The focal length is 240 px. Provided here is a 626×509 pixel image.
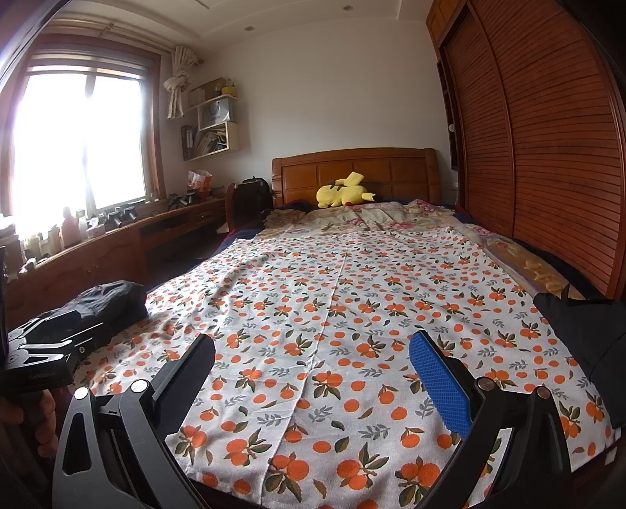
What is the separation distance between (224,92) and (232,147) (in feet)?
2.140

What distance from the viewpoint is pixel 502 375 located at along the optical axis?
268mm

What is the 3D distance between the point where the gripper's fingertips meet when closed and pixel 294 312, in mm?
474

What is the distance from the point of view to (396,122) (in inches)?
71.13

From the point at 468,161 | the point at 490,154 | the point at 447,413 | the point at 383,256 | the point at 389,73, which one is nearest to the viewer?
the point at 447,413

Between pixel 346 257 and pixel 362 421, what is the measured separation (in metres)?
0.710

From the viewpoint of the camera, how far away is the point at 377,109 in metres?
1.800

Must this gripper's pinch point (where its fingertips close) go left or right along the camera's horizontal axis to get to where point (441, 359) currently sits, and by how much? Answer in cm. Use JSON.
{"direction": "right", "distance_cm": 5.1}

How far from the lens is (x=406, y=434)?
0.720ft

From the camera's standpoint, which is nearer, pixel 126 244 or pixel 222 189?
pixel 126 244

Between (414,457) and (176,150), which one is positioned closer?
(414,457)

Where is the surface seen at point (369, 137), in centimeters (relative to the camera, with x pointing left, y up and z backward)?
(-50.9, 116.3, -191.5)

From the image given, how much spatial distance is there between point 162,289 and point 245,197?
1.025 meters

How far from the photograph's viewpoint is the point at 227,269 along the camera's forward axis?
94.5cm

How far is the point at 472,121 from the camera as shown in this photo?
111.6cm

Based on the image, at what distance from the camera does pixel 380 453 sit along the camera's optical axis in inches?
7.92

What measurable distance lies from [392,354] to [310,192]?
1869 millimetres

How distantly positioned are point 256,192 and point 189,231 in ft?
1.996

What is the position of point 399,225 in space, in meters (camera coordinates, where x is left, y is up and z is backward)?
(-0.517, 0.243, -1.369)

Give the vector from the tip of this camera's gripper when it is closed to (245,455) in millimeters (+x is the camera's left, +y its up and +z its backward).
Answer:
(83, -189, -83)

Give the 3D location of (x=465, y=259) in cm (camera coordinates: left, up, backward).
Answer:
(-52.4, 2.3, -71.1)

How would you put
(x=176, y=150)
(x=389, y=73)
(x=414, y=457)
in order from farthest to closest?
(x=176, y=150)
(x=389, y=73)
(x=414, y=457)

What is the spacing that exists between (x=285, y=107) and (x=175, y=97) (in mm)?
1104

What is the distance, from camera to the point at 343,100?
1.832 metres

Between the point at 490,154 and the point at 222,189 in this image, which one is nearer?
the point at 490,154

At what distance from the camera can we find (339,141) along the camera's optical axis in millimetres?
1982

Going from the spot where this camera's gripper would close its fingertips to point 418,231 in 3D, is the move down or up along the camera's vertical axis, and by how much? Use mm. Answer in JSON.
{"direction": "up", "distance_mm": 214}
